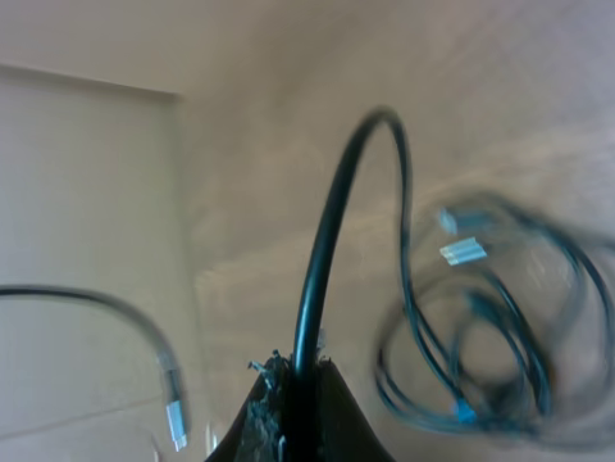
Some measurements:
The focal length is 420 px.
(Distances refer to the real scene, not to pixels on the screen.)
Any idea how far the point at (108, 31) is from the point at (515, 204)? -> 66.2 cm
Could you work out the distance between the point at (519, 182) and the point at (509, 384)? -> 15.0 cm
For the log: distance between the point at (374, 91) and the point at (71, 404)? -> 71.5 cm
distance camera the point at (374, 91) -> 40.8 cm
the depth at the point at (397, 327)? -> 40.1 cm
